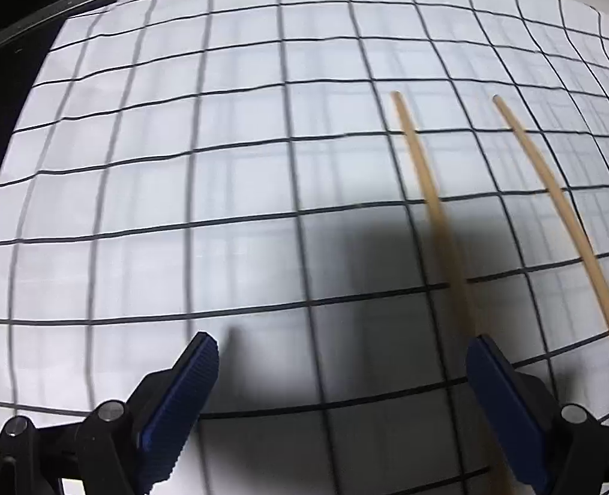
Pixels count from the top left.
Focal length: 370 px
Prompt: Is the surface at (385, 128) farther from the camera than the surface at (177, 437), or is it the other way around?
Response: The surface at (385, 128)

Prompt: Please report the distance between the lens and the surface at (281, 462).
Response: Approx. 11.7 centimetres

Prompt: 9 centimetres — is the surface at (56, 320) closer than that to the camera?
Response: No

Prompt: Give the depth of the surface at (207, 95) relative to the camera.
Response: Approx. 18.2 centimetres

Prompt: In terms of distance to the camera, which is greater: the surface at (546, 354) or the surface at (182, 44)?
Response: The surface at (182, 44)

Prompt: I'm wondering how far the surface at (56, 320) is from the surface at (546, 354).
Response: Approx. 21.5 centimetres

